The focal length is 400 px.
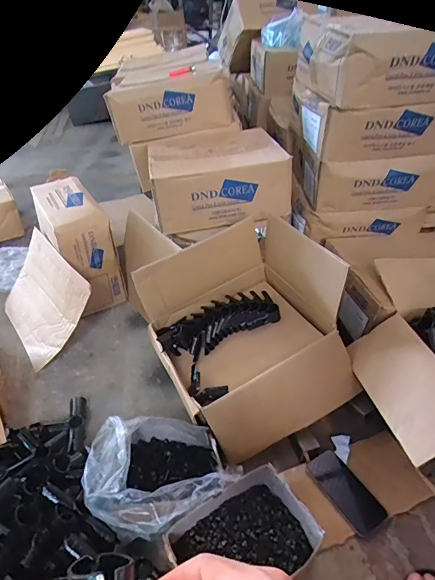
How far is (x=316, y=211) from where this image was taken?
1.047 meters

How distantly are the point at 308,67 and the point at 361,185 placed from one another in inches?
12.66

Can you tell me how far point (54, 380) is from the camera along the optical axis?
3.149ft

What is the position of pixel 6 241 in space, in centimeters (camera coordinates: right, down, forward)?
(-77.9, -18.0, 149.0)

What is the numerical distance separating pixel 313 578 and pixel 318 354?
14.41 inches

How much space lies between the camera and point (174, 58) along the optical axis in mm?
1564

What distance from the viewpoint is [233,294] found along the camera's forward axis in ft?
3.295

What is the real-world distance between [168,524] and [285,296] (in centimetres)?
55.7

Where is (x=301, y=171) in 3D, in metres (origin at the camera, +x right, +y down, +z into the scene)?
(0.242, -0.341, 1.158)

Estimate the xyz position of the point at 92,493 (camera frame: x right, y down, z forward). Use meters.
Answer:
(-0.191, 0.312, 0.618)

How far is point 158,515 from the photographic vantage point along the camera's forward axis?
0.612 metres

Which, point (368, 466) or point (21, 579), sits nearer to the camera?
point (21, 579)

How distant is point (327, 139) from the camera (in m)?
0.941

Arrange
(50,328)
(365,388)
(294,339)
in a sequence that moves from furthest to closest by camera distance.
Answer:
(50,328)
(294,339)
(365,388)

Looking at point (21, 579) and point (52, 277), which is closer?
point (21, 579)

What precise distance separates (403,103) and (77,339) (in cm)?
99.4

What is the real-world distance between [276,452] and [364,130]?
0.739 metres

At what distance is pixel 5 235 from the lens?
1.482 metres

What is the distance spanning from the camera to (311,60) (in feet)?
3.208

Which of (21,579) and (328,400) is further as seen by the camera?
(328,400)

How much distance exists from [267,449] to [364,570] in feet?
0.793

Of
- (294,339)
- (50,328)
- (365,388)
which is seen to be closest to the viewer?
(365,388)

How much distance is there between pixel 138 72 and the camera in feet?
5.222
